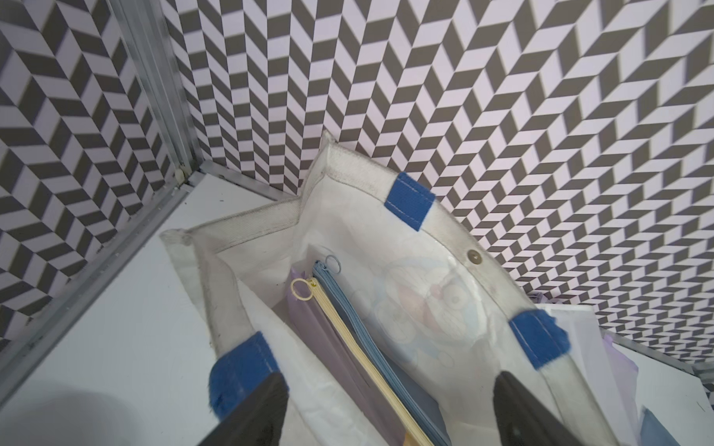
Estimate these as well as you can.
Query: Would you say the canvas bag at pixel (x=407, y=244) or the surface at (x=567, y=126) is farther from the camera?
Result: It would be the surface at (x=567, y=126).
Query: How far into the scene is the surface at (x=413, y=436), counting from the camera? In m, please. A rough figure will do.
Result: 0.23 m, roughly.
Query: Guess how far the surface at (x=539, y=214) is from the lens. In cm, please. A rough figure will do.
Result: Around 37 cm.
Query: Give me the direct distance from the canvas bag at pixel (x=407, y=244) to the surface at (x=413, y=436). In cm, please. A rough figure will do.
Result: Around 16 cm.
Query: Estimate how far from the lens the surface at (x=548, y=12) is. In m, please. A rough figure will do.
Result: 0.22 m from the camera.
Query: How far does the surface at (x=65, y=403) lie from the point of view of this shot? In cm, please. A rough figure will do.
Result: It's about 27 cm away.
